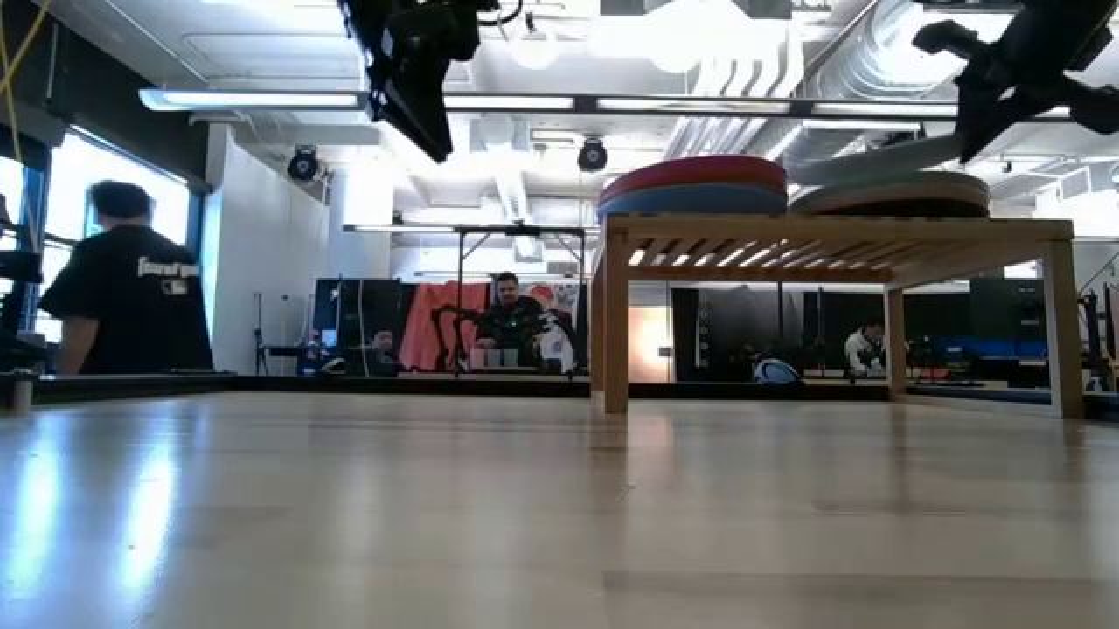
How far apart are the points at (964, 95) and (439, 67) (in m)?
0.472
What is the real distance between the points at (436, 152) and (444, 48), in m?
0.101
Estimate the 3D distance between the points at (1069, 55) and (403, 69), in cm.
54.5
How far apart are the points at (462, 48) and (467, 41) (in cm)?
1.5
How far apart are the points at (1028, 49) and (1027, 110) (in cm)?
4.9
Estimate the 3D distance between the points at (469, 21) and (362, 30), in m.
0.096
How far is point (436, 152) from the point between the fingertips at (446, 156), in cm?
1.5
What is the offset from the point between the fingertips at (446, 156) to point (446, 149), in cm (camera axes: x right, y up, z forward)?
0.3, 0.2, -1.5
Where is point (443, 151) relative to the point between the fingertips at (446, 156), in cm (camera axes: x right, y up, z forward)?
0.0, 0.0, -1.7
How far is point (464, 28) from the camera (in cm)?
52.4
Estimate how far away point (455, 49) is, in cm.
55.2
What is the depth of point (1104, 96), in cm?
44.3
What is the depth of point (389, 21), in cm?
43.0
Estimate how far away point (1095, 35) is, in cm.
46.7
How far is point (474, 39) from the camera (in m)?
0.529
